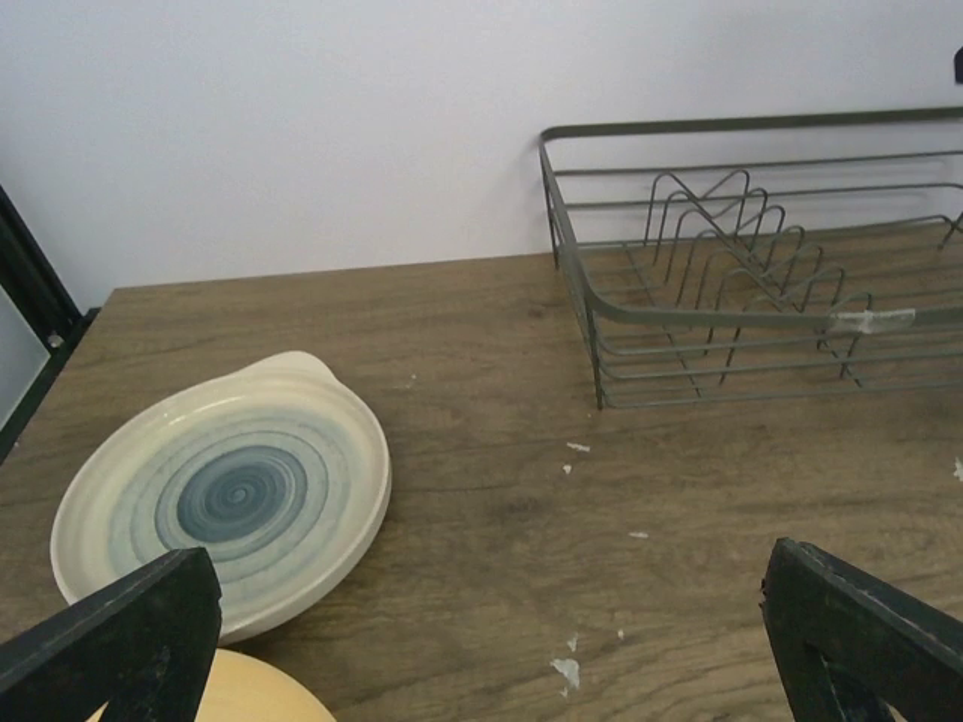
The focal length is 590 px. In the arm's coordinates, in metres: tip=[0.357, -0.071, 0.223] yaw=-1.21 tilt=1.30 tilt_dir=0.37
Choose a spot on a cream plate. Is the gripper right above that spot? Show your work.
Cream plate: at (262, 467)
Going straight down, the gripper lands: below the picture
Error right in the picture ~ -0.146 m
Error up in the picture ~ 0.190 m
Picture right, in the arm's axes = (cos(yaw), sin(yaw)) = (cos(-1.21), sin(-1.21)) = (0.353, -0.936)
Picture up, in the arm's axes = (-sin(yaw), cos(yaw)) = (0.936, 0.353)
Move = error right * picture right + error up * picture up = -0.146 * (0.353, -0.936) + 0.190 * (0.936, 0.353) = (0.126, 0.204) m
New position = tip + move = (0.357, -0.071) + (0.126, 0.204) = (0.483, 0.133) m
Distance to move = sqrt(0.126**2 + 0.204**2) = 0.240 m
Lined up (within 0.02 m)? 0.240 >= 0.02, so no
